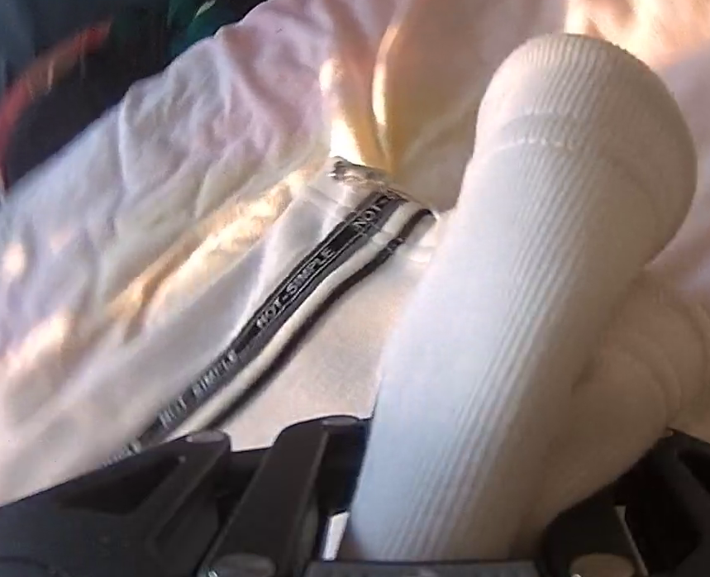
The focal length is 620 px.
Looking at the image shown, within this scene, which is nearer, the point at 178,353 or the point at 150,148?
the point at 178,353

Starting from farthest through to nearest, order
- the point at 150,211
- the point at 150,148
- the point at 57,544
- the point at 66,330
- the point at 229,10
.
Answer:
the point at 229,10 > the point at 150,148 > the point at 150,211 > the point at 66,330 > the point at 57,544

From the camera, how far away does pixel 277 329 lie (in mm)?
248

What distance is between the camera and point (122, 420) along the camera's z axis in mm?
265

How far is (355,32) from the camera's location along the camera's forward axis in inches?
16.14

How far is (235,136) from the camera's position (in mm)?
402

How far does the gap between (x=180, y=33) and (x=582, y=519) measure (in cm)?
118.1

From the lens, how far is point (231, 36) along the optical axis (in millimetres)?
538

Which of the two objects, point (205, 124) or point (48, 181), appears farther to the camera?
point (48, 181)

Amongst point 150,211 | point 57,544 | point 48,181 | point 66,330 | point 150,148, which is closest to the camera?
point 57,544

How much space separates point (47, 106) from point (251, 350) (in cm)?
95.4

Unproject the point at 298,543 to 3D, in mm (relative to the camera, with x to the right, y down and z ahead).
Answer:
(-7, 30, 68)

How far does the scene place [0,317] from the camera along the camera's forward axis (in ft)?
1.338

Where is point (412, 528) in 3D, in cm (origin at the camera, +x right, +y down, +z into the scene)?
(0.7, 3.1, 7.4)

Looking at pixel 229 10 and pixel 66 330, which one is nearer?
pixel 66 330

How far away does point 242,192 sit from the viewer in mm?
350

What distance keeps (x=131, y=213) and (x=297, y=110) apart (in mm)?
135

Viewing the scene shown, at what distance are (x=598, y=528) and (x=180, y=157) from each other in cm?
41.0

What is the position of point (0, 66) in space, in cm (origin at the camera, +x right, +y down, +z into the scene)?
(-89.1, -52.2, 126.8)

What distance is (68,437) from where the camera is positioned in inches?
10.85

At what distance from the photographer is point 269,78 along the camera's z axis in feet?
1.428

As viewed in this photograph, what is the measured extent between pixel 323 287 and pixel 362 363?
1.76 inches

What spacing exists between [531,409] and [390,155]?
23.6 cm
